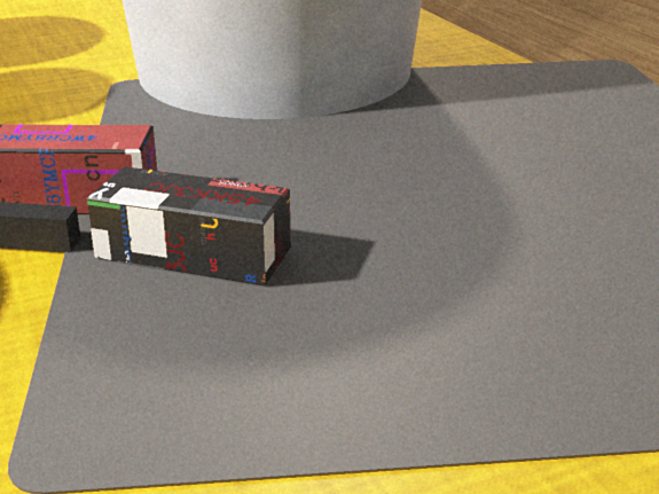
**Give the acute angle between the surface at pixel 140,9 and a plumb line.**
6°

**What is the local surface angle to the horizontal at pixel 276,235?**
90°

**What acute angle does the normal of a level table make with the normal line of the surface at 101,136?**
0°

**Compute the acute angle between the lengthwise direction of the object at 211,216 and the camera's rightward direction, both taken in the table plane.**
16°

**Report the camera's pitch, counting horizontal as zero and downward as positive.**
30°

